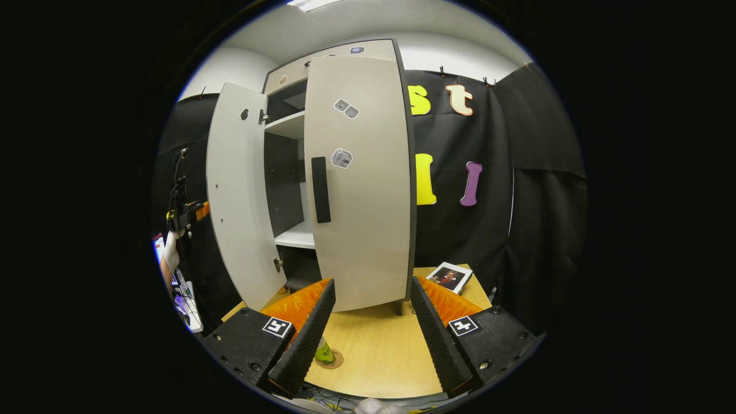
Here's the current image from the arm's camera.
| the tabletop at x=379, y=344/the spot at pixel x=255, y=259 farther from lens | the spot at pixel x=255, y=259 |
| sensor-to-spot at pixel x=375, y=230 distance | 442 millimeters |
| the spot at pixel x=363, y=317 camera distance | 572 millimeters |
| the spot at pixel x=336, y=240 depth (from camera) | 446 millimeters |
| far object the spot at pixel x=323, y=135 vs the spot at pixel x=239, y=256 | the spot at pixel x=239, y=256 |
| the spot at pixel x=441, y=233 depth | 990 millimeters |
